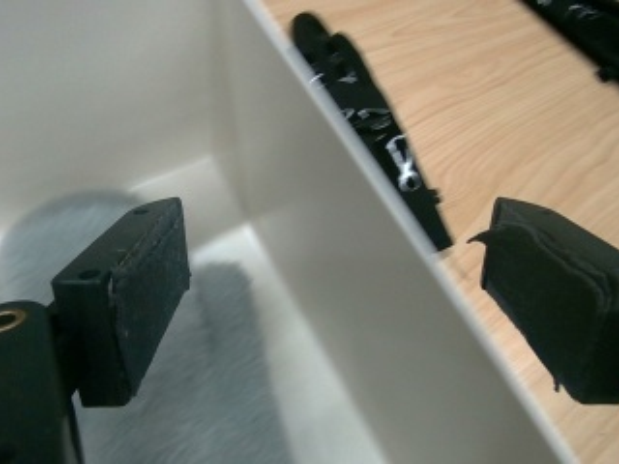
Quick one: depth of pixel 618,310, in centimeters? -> It's about 6.8 centimeters away.
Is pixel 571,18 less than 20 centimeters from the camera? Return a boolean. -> false
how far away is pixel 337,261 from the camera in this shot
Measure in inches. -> The camera is 7.5 inches from pixel 337,261.
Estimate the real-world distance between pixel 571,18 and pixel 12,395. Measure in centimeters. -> They're about 51.2 centimeters apart.
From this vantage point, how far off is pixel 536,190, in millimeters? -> 330 millimeters.
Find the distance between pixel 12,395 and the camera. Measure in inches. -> It's about 2.1 inches away.
